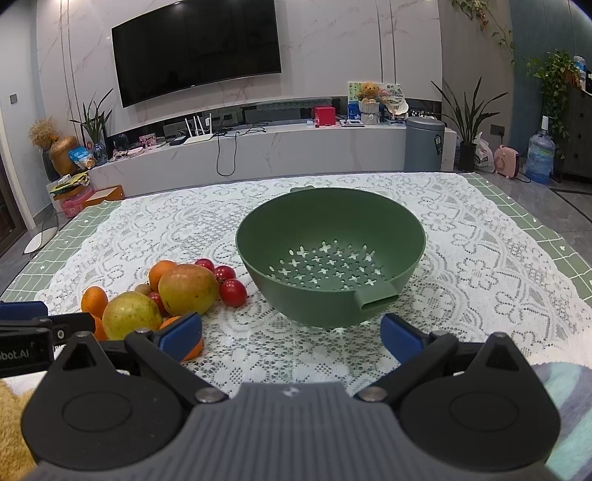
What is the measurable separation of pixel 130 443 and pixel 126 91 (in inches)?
91.44

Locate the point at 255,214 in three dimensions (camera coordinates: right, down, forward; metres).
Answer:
(-0.044, -0.042, 0.330)

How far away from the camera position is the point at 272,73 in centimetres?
158.1

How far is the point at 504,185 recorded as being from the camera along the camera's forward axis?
153.2 centimetres

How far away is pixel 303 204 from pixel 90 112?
2.429 m

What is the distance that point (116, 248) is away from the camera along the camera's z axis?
1.501ft

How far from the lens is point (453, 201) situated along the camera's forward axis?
49.2cm

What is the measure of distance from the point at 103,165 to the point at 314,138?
1.654 m

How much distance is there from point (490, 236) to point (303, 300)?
36.2 cm

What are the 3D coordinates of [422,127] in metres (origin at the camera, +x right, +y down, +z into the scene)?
(0.763, -0.712, 1.388)

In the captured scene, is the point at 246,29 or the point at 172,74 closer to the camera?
the point at 246,29

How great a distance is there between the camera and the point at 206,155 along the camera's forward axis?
68.34 inches

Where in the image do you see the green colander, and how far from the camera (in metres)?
(329, 255), 0.381 metres

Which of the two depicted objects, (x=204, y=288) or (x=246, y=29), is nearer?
(x=204, y=288)

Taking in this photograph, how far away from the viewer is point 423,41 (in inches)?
56.36

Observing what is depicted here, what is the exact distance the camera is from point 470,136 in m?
1.633

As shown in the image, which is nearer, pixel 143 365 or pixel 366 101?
pixel 143 365

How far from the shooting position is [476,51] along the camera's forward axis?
138.3 centimetres
